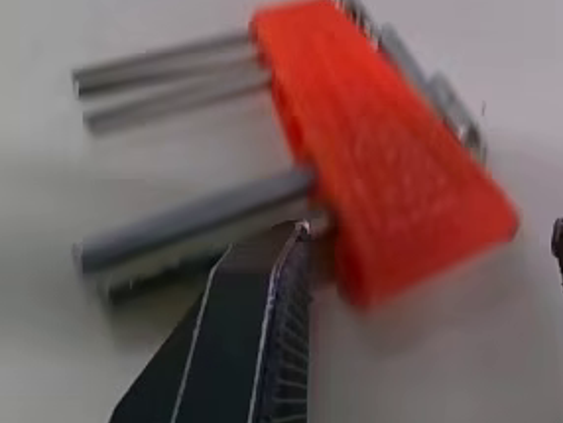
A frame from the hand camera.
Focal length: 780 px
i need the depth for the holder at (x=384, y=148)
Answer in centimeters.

10.9 cm

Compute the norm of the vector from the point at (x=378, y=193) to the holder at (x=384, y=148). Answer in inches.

0.3 in

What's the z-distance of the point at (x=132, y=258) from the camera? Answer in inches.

4.0 in

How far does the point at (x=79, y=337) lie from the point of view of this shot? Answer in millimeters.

103 mm

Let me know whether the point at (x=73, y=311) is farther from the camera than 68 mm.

yes

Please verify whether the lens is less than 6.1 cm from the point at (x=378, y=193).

no

